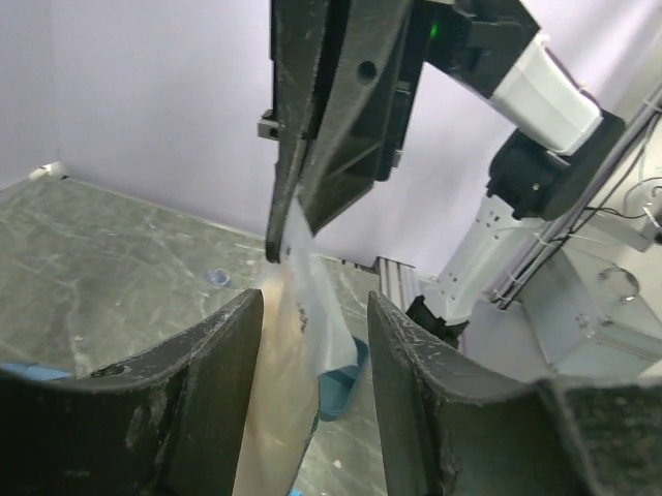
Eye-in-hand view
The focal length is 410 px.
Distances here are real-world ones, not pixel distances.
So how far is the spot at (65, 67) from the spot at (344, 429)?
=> about 78.8 centimetres
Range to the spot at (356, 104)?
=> about 15.6 centimetres
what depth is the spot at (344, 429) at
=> about 56.5 centimetres
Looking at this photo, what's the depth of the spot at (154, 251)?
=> about 72.0 centimetres
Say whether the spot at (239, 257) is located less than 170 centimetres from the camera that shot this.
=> yes
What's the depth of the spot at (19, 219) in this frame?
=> about 67.6 centimetres
